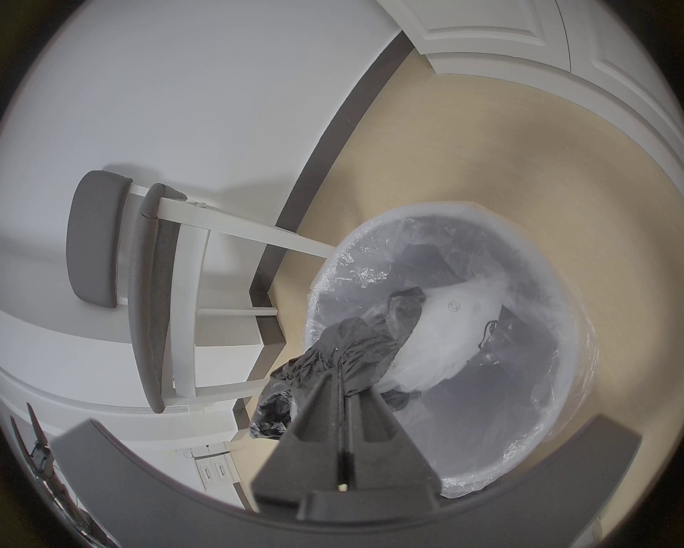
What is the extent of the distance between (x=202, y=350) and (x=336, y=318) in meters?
0.56

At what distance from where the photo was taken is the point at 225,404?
2.708 feet

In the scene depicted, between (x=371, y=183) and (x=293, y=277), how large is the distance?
432 millimetres

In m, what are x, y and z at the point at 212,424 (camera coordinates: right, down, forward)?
(-0.755, 0.870, 0.736)

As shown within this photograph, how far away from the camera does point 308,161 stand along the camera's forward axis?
1.887 feet

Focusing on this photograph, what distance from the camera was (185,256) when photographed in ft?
0.65

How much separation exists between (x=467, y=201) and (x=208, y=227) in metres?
0.44

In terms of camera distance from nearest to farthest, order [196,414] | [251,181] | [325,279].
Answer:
[325,279] < [251,181] < [196,414]

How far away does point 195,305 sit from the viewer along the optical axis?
22.1 centimetres

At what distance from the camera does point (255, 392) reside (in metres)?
0.35

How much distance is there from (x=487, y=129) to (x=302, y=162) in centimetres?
54.9

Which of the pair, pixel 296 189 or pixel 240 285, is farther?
pixel 240 285

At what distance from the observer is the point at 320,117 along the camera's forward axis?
494mm

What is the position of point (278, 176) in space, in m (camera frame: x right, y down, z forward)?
(-0.218, -0.332, 0.559)

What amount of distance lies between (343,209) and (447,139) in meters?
0.34

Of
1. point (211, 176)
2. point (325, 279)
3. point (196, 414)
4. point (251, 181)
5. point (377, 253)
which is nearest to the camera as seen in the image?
point (377, 253)

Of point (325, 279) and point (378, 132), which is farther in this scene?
point (378, 132)

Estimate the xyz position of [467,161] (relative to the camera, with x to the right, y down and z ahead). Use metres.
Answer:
(0.262, -0.236, 0.301)

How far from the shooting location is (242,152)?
0.45 meters

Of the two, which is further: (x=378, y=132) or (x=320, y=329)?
(x=378, y=132)

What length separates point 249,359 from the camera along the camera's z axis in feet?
2.08

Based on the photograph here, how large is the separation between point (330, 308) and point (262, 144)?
0.56m

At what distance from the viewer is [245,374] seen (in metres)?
0.70
